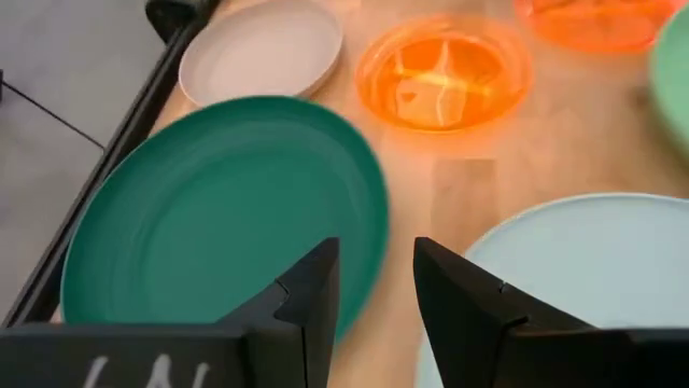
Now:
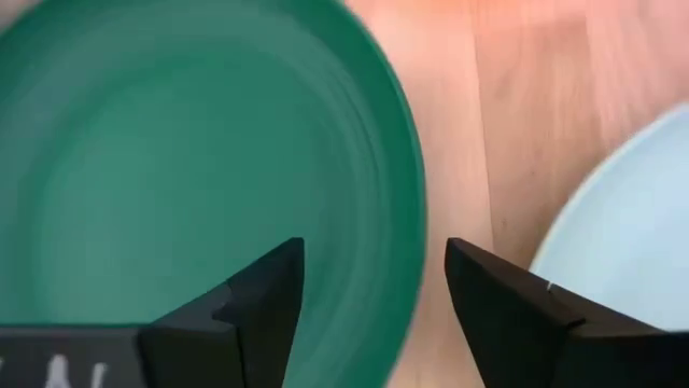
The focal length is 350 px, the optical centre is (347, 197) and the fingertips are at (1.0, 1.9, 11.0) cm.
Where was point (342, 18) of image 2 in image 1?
[358, 140]
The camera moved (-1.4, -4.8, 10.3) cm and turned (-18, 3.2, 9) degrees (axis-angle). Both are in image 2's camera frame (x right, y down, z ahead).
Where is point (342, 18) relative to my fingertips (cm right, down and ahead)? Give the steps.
Same point in image 1: (358, 140)
Lens distortion: small, but the shift is too small to rely on once the turn is undone
Estimated depth ~ 15.2 cm
Right of the camera = (x - centre x) * depth / focal length = (342 - 347) * 15.2 / 350 = -0.2 cm
Down from the camera = (y - centre y) * depth / focal length = (18 - 197) * 15.2 / 350 = -7.8 cm
From the fingertips = (right, down, depth) - fingertips = (-0.2, -7.8, 15.2) - (1.0, 1.9, 11.0) = (-1.2, -9.7, 4.2) cm
Would the fingertips close on that exact spot? no
